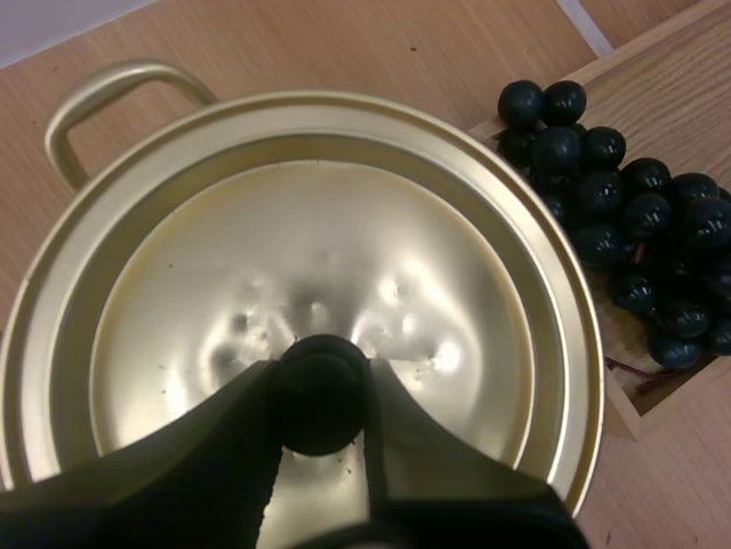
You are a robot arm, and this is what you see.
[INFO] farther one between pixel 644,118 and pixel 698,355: pixel 644,118
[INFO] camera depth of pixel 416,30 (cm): 24.3
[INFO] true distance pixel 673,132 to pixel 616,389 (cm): 14.8
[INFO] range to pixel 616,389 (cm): 19.8
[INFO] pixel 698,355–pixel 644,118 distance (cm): 12.9
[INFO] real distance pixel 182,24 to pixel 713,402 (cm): 33.8
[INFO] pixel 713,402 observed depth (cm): 22.9
